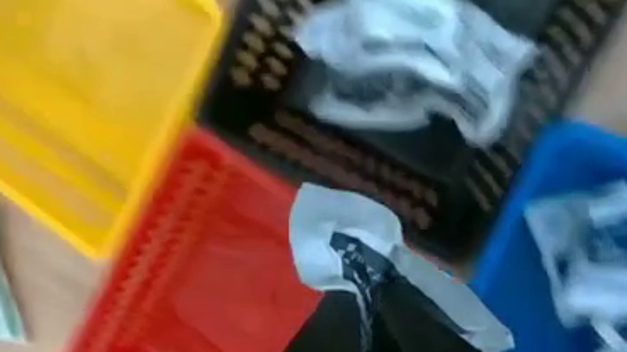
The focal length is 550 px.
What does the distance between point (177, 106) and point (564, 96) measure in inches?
5.07

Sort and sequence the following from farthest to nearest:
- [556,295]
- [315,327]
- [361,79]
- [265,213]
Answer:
[265,213]
[361,79]
[556,295]
[315,327]

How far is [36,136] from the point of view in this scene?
263 millimetres

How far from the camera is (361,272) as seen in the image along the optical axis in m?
0.106

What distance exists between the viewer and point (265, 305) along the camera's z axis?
10.44 inches

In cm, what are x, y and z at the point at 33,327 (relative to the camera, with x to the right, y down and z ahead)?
(-16.0, 8.6, 30.6)

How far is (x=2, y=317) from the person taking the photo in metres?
0.309

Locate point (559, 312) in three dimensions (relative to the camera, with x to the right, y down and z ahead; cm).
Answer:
(9.2, 5.1, 20.3)

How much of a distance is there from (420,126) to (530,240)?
64 mm

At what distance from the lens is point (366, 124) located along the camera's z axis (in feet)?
0.767

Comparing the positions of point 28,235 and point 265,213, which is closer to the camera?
point 265,213

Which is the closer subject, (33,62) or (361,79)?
(361,79)

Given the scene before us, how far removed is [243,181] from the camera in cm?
25.7

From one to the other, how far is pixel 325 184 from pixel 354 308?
0.107 metres

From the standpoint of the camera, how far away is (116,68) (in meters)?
0.264

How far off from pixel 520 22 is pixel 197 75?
123 mm

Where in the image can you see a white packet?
[328,227]

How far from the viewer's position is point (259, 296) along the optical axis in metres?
0.265
